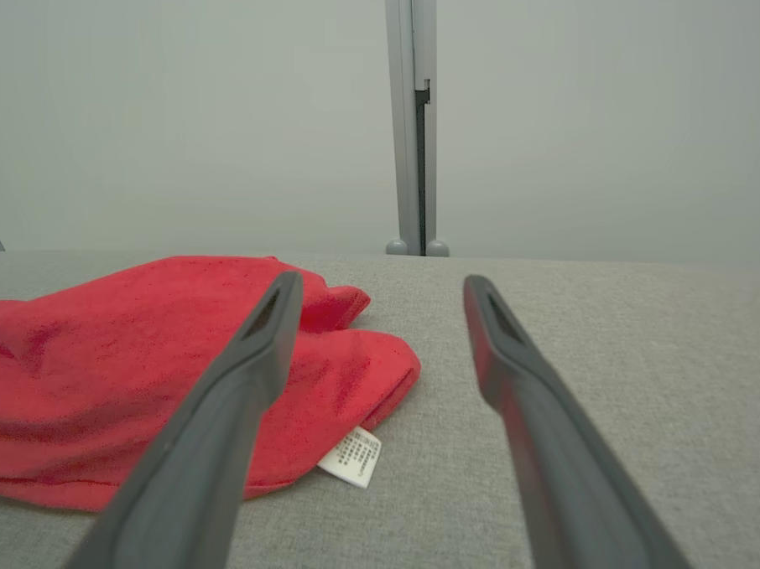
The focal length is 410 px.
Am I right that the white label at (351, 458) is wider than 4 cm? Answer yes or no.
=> no
